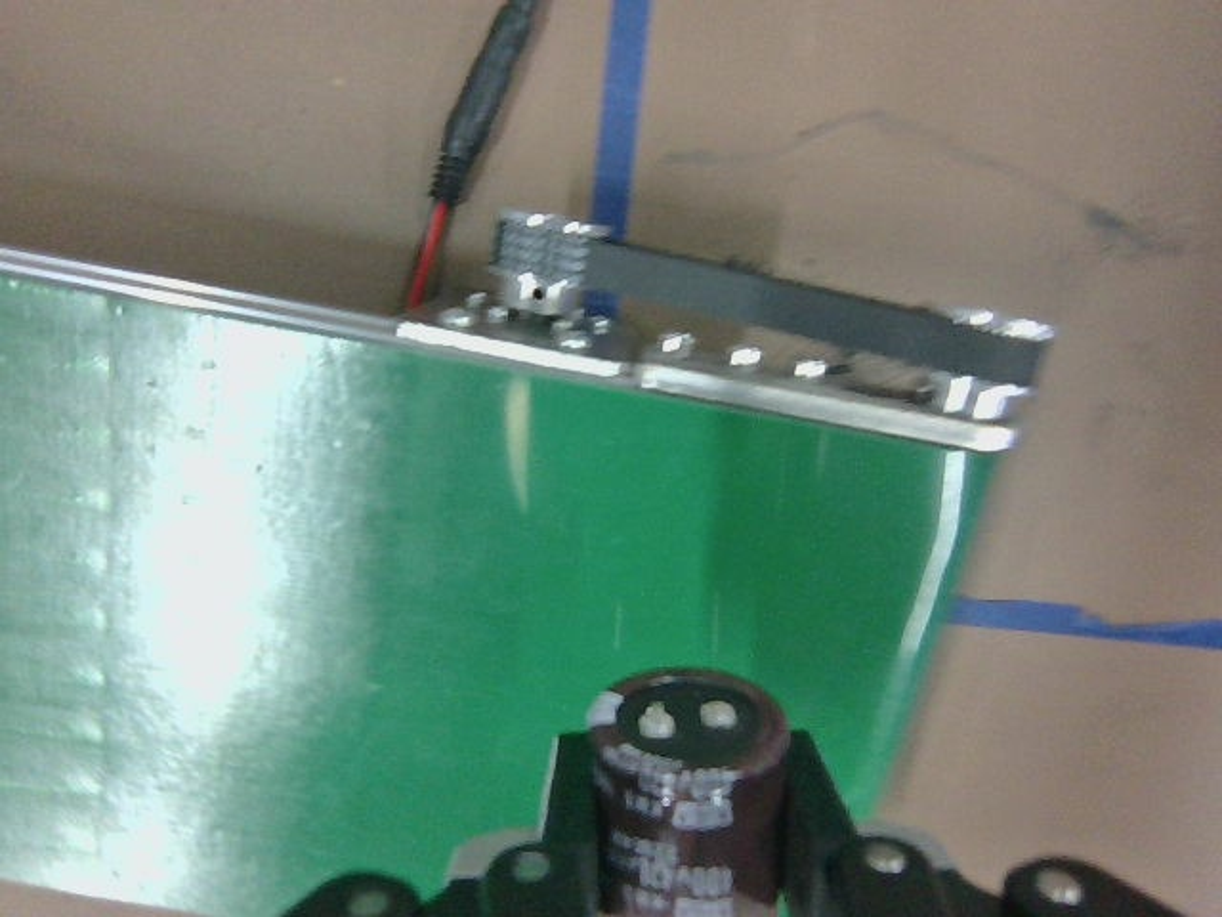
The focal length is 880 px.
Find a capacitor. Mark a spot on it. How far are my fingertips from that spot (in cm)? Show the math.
Where the fingertips would meet: pixel (682, 784), depth ≈ 16.0 cm
Capacitor: pixel (690, 740), depth ≈ 12.8 cm
Forward = object depth - fingertip depth = 12.8 - 16.0 = -3.2 cm
Right of the fingertips ≈ -0.1 cm
Down from the fingertips ≈ -1.8 cm
Total distance = sqrt(forward^2 + right^2 + down^2) = sqrt((-3.2)^2 + (-0.1)^2 + (-1.8)^2) = 3.7 cm
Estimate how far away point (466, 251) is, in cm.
22.9
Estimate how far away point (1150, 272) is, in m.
0.229
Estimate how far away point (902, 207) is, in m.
0.225
